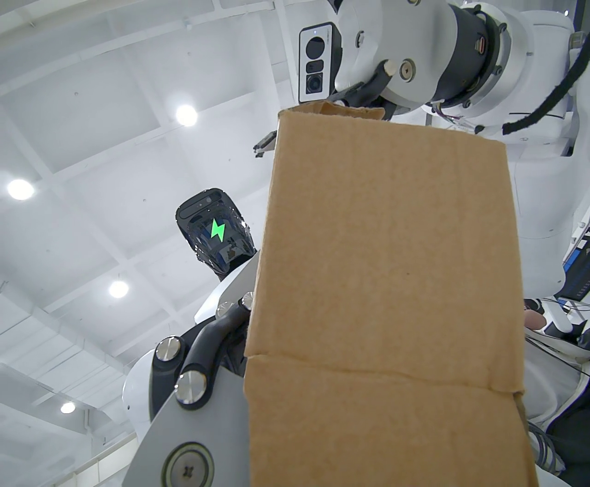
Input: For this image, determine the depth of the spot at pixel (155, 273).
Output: 332.6 cm
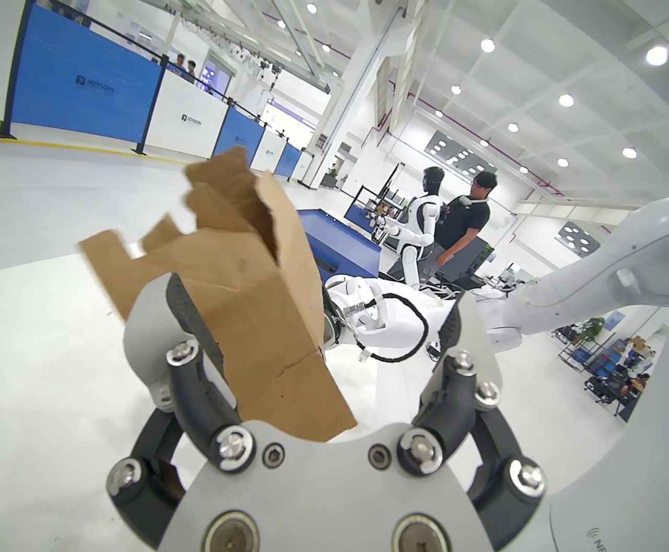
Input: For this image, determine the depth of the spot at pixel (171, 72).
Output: 270.8 cm
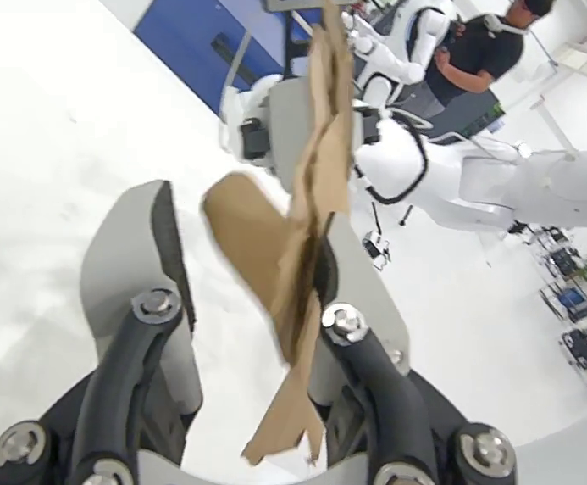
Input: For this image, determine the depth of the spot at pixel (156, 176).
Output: 49.7 cm
